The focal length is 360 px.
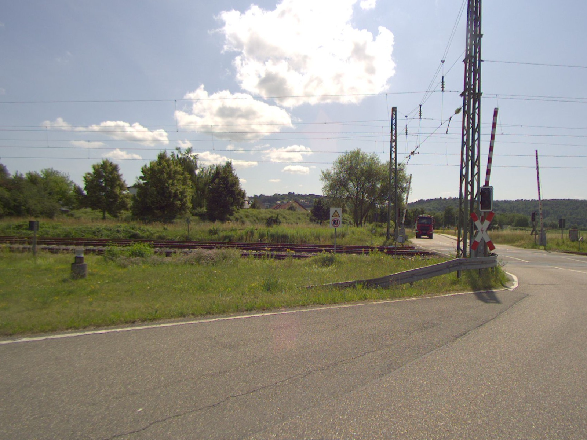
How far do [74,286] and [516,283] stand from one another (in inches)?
431

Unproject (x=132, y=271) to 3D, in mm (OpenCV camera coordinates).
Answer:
(-4897, 1499, 11393)

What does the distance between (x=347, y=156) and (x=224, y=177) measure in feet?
61.6

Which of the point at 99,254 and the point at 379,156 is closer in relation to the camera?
the point at 99,254

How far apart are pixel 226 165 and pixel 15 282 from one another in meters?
42.6

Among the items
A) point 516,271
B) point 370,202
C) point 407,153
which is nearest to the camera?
point 516,271

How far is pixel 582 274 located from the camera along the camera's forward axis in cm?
1162

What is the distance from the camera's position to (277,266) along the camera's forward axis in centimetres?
1268

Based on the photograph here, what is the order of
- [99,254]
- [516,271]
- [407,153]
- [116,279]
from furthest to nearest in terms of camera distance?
[407,153], [99,254], [516,271], [116,279]

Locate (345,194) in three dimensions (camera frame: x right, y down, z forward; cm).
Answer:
(835, -393, 5684)

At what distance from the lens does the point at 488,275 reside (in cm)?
980

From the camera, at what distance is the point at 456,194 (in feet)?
44.6

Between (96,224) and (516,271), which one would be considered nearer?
(516,271)

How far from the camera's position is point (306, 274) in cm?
1022

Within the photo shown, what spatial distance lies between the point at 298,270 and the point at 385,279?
351cm

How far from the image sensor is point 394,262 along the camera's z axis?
1236 cm

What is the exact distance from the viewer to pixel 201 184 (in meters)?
55.6

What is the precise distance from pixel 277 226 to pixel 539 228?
21.5 m

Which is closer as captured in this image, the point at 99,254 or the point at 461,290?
the point at 461,290

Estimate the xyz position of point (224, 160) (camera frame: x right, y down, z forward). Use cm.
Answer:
(-954, -804, 5112)

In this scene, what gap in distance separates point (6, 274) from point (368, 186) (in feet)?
152

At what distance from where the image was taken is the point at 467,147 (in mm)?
13871

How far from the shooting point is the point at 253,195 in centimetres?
7401
